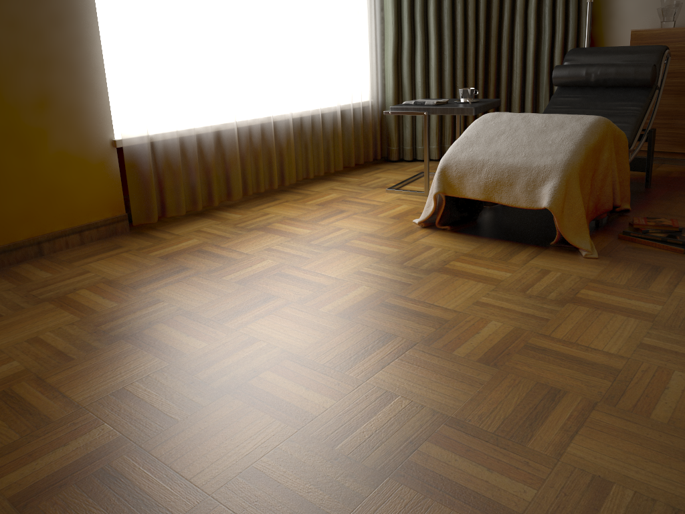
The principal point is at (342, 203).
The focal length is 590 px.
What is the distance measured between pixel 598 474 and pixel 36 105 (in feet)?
8.35

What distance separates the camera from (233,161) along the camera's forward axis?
3.37 m

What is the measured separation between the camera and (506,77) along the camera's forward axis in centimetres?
447

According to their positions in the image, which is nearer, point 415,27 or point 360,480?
point 360,480

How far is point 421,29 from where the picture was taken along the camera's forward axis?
424 cm

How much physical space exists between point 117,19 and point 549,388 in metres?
2.42

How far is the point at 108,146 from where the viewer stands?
290 centimetres

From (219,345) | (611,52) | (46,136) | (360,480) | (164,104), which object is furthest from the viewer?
(611,52)

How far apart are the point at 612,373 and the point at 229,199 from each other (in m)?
2.36

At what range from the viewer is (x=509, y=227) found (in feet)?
9.28

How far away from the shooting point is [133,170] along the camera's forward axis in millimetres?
2932

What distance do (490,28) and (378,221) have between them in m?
2.15

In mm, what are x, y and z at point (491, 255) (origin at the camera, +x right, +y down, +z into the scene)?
(622, 215, 2469)

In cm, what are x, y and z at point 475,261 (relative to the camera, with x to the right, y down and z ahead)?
(54, 23, 241)

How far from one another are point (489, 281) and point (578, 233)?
0.51 metres

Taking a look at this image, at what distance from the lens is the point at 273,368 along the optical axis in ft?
5.46

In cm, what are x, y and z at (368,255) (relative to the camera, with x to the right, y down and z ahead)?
(11, 22, 253)

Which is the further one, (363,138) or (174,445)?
(363,138)

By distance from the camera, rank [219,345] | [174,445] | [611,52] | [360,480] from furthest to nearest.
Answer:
[611,52], [219,345], [174,445], [360,480]

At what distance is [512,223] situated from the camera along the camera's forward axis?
2878 millimetres

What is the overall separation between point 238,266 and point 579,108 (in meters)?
2.26

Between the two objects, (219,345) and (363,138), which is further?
(363,138)

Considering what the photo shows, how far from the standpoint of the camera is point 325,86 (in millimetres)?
3925
